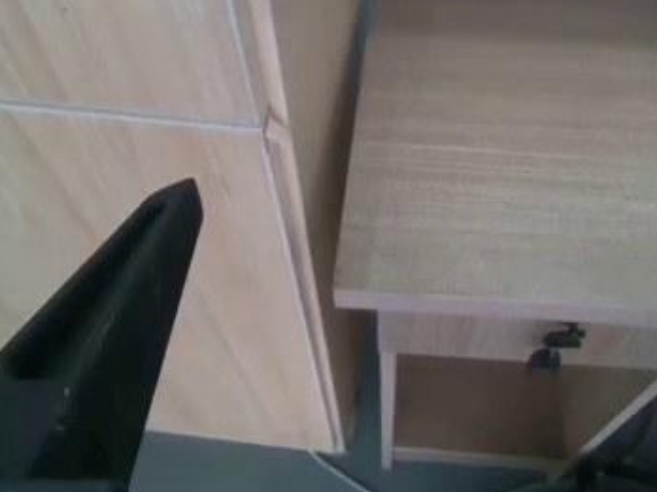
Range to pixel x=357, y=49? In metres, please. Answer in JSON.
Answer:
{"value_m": 0.580}
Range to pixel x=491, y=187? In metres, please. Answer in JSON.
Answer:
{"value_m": 0.467}
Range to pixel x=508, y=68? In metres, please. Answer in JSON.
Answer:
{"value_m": 0.535}
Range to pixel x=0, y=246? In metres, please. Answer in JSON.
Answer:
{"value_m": 0.545}
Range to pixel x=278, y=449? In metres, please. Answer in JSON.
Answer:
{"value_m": 1.090}
